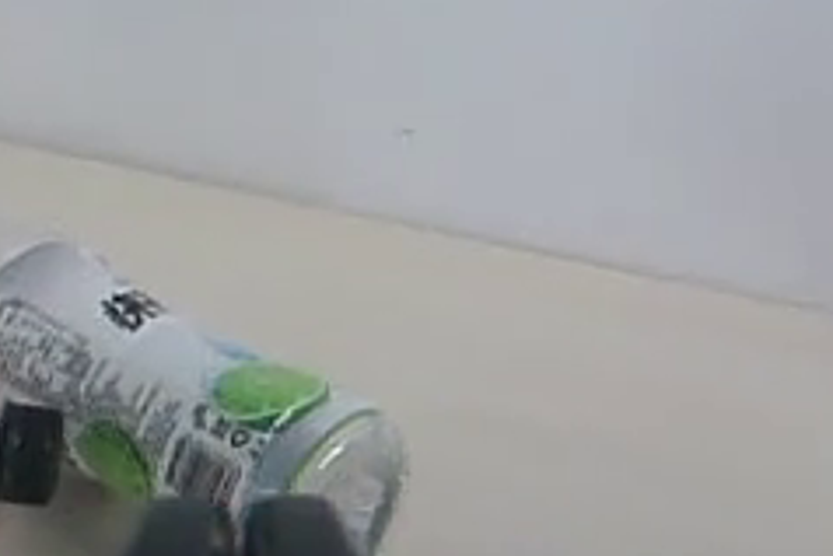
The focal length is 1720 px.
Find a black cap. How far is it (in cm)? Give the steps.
Pixel: (29, 438)
Edges: (20, 505), (34, 408)
Size in the image = sqrt((34 - 20)^2 + (505 - 408)^2) = 98 px
Physical size: about 2.9 cm
Distance from the camera = focal length * physical size / size in the image = 1720 * 2.9 / 98 = 50.9 cm
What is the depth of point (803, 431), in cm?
65.1
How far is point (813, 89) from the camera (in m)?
0.695
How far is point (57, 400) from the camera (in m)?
0.552
